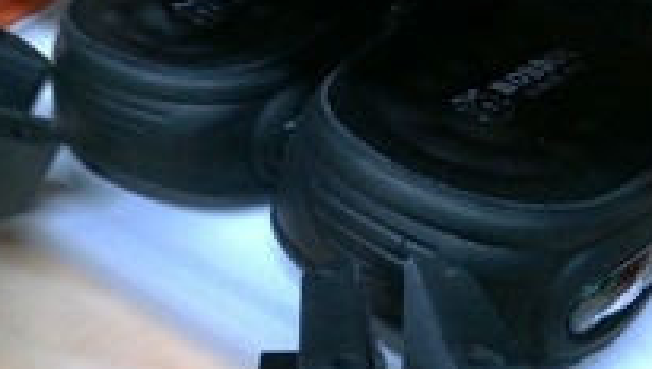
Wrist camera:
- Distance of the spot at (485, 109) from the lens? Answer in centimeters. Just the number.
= 13.4
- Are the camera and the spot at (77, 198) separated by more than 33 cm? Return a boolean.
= False
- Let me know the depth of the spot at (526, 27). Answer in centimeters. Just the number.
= 15.3
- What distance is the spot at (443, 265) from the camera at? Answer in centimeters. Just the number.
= 9.2
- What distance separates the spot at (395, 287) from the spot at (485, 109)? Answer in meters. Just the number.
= 0.041
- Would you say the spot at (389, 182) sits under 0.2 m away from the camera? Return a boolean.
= True
